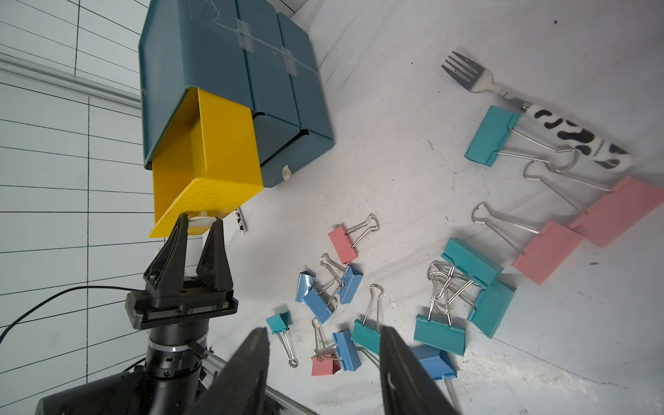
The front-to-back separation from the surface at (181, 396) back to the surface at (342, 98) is 13.5 centimeters.
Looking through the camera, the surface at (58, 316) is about 52.4 centimeters away.
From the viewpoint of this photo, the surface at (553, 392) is 20.6 centimeters away.
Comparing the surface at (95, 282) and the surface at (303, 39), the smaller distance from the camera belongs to the surface at (303, 39).
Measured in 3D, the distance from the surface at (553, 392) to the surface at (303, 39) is 52.1 centimeters.
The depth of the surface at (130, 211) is 66.0 centimeters.
